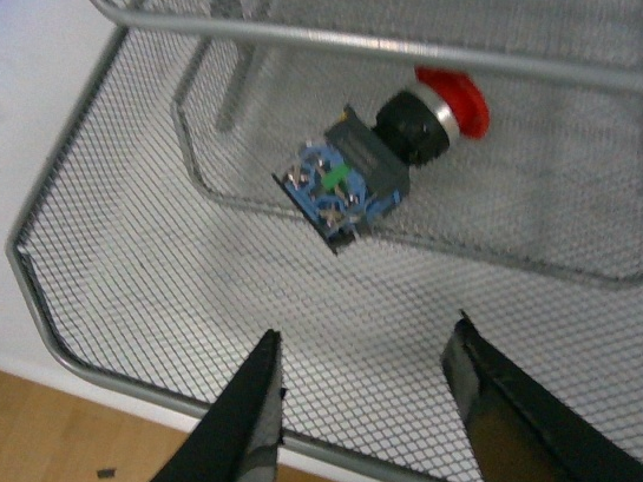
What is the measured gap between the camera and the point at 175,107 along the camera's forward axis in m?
0.210

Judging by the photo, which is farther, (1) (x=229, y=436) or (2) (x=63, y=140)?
(2) (x=63, y=140)

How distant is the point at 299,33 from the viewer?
156mm

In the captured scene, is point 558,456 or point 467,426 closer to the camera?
point 558,456

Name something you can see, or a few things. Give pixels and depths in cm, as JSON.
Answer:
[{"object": "button", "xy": [376, 159], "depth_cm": 18.4}]

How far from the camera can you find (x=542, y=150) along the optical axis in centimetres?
26.0

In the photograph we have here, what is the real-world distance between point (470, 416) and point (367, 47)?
11.7 cm

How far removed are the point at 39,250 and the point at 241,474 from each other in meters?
0.156

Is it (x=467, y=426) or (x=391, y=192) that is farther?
(x=391, y=192)

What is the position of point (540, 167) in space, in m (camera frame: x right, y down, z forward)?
(0.119, -0.040, 0.257)

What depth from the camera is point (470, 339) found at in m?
0.093

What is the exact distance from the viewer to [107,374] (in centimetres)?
16.0

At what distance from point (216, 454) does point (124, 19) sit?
0.144 metres

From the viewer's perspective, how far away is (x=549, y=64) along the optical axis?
136 millimetres

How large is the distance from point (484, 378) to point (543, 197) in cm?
19.5

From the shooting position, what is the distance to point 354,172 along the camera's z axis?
0.184 meters

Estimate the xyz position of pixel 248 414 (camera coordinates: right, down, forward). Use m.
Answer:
(-0.012, 0.027, 0.074)

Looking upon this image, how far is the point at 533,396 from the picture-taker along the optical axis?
7.7cm
